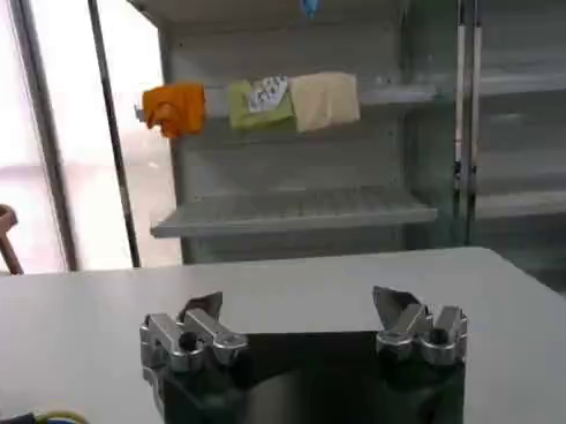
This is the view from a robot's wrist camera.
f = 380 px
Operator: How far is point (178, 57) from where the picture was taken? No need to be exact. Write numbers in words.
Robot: one thousand five hundred eleven millimetres
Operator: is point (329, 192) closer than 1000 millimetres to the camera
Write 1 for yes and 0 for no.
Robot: 0
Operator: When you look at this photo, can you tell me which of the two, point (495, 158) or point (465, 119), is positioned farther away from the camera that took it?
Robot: point (495, 158)
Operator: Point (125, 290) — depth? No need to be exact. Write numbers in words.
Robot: five hundred ninety-four millimetres
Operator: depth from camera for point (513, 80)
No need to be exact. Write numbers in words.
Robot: one thousand seventy-eight millimetres
